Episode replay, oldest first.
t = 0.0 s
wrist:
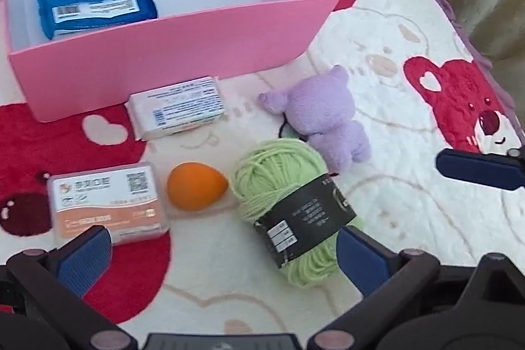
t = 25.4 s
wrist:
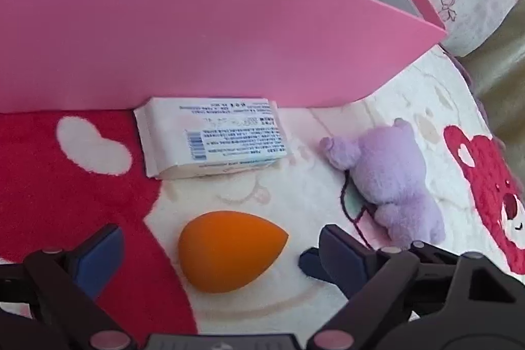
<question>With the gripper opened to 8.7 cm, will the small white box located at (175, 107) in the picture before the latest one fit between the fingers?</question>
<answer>yep</answer>
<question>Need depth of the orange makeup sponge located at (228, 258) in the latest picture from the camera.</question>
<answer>I'd say 16.4 cm.</answer>
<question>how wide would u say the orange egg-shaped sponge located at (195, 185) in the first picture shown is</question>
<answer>Roughly 4.6 cm.</answer>
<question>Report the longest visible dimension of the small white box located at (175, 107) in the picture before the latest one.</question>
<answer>Estimated 8.7 cm.</answer>
